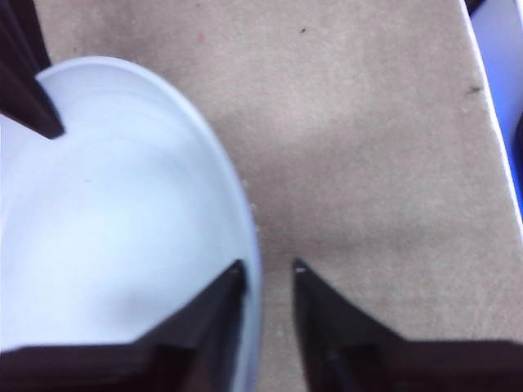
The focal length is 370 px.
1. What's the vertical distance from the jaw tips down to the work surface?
19.9 centimeters
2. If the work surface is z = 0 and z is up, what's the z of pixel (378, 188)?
0.0 centimeters
